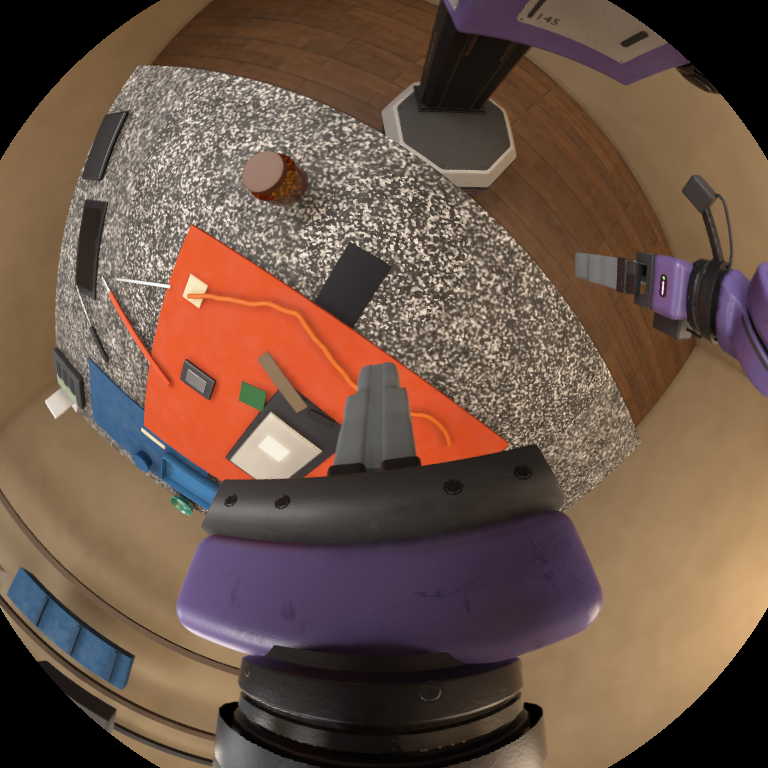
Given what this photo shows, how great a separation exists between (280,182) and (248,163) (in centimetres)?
5.8

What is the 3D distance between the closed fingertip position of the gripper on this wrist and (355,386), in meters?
0.328

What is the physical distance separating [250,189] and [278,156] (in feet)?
0.186

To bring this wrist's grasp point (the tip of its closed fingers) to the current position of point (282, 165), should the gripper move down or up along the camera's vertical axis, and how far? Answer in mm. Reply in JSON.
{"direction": "up", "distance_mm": 276}

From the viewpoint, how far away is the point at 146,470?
602mm

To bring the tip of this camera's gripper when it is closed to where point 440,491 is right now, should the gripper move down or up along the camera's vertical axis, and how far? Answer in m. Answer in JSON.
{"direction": "down", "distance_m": 0.024}

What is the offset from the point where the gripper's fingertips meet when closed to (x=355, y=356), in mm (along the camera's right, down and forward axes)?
(-48, -48, 307)

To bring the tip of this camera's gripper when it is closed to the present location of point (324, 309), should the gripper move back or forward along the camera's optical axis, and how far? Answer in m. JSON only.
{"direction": "forward", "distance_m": 0.275}

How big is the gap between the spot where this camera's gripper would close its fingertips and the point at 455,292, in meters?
0.329

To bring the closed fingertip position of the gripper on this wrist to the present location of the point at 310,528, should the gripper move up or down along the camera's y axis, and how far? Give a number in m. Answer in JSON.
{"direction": "down", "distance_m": 0.033}

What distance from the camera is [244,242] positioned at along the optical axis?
372mm

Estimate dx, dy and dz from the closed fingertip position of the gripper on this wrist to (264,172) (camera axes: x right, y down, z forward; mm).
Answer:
(-152, -272, 90)

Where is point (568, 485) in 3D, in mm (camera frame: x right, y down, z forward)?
(586, 322, 668)

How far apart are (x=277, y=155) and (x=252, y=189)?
2.19 inches

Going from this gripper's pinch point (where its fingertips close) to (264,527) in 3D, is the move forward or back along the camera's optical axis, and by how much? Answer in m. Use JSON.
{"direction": "back", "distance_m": 0.099}

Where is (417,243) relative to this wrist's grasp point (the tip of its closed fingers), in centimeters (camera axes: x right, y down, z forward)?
(5.4, -22.3, 22.9)

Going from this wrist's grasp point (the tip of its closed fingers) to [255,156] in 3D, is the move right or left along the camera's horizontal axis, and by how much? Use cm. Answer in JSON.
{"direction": "left", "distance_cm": 16.6}

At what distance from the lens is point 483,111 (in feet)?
1.779

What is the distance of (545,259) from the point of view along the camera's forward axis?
1030 millimetres

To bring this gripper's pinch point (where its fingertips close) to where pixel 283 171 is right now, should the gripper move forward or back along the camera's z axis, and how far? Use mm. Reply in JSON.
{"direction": "forward", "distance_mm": 93}
